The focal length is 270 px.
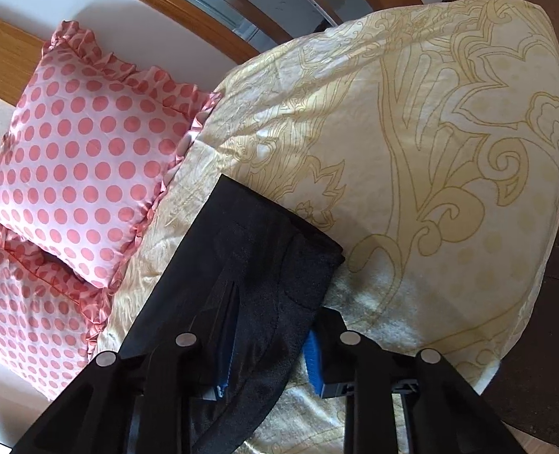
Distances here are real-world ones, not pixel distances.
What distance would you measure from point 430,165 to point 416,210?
0.072 feet

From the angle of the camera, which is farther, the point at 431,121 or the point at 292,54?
the point at 292,54

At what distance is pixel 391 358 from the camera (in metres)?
0.070

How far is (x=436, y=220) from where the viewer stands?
0.092 meters

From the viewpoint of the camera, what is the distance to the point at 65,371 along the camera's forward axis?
0.417m

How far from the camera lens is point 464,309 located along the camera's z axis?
72mm

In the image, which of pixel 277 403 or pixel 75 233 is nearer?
pixel 277 403

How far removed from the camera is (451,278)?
8.0 centimetres

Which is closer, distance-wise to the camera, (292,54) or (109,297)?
(292,54)

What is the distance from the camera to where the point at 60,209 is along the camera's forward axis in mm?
338

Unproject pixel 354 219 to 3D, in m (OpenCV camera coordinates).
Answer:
(0.035, -0.003, 0.122)

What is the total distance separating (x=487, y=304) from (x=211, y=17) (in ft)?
2.352

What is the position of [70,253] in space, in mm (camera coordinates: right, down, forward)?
(-380, 52, 378)

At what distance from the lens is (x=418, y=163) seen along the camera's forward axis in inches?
4.20

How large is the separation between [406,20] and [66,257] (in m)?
0.598

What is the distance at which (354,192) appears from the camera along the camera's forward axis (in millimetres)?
128

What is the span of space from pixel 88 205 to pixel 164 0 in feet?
1.645
